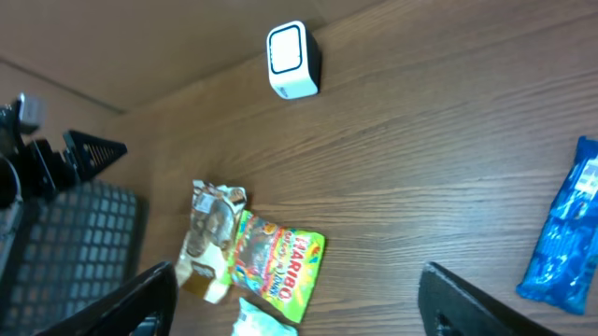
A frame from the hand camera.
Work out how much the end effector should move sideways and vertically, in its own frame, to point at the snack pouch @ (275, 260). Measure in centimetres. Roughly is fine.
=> The in-plane displacement from the gripper axis to the snack pouch @ (275, 260) amounts to 4 cm to the left and 29 cm down.
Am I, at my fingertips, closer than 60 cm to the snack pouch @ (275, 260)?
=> yep
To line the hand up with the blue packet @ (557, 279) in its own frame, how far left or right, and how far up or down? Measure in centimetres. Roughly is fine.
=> It's 28 cm to the right and 17 cm down in the gripper's frame.
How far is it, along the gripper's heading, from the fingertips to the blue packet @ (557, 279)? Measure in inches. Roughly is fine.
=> 7 in more.
